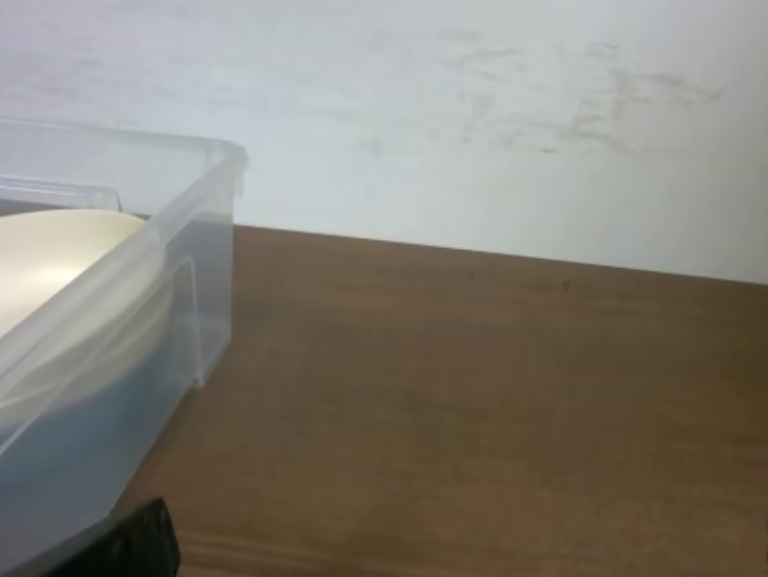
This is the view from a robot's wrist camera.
<question>If we only count the gripper's forward direction, how far is the container seen at (99, 368) from the fingertips? (Unit: m)</question>
<answer>0.153 m</answer>
<question>Give the horizontal offset in the image from the fingertips to the container seen at (99, 368). (Unit: m)</question>
<answer>0.160 m left</answer>
